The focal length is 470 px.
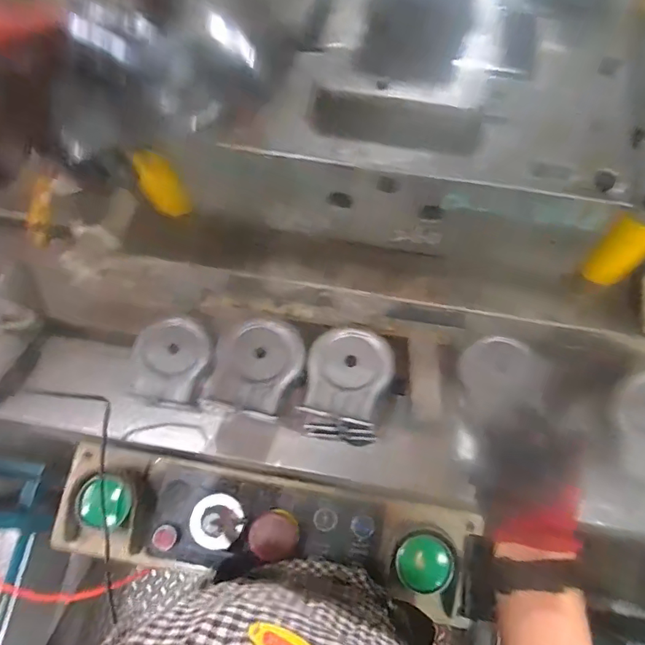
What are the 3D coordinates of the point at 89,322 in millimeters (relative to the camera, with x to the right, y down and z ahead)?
(-300, 4, 632)

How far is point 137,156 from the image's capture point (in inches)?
19.66

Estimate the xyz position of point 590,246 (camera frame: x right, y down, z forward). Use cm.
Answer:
(25.1, -7.0, 43.9)

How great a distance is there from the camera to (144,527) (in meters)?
0.595

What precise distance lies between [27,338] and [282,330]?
0.334 metres

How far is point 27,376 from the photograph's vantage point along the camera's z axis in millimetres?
610

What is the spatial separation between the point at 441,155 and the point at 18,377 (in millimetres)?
558

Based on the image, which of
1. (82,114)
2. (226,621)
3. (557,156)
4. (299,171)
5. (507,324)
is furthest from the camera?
(507,324)

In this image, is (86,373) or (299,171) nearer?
(299,171)

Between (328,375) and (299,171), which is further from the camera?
(328,375)

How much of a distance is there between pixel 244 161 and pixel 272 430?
0.997 feet

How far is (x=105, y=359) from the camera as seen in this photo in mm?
634

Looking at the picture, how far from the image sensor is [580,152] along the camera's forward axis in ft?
1.265

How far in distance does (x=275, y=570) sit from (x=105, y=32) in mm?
446

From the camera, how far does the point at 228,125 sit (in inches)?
16.64

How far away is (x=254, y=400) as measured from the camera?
1.687 feet

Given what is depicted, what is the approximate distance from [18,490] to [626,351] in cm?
107.2

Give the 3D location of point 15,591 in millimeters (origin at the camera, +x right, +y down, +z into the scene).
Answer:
(-600, 530, 894)

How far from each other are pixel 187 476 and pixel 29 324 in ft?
0.899

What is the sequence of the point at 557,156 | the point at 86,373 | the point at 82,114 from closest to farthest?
the point at 82,114 < the point at 557,156 < the point at 86,373

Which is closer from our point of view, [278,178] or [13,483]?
[278,178]

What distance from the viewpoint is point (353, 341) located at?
0.548 m

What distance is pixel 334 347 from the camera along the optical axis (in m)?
0.546
